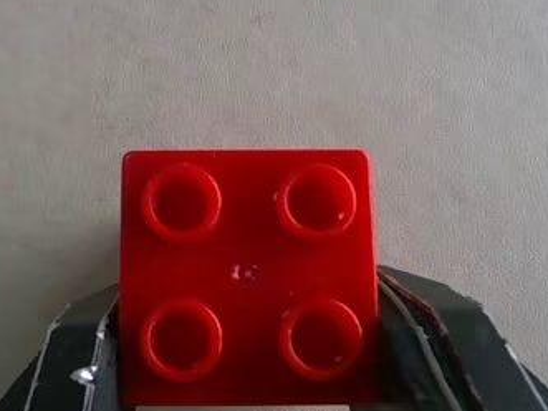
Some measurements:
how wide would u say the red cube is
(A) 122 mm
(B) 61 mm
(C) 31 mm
(C) 31 mm

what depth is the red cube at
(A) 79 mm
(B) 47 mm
(A) 79 mm

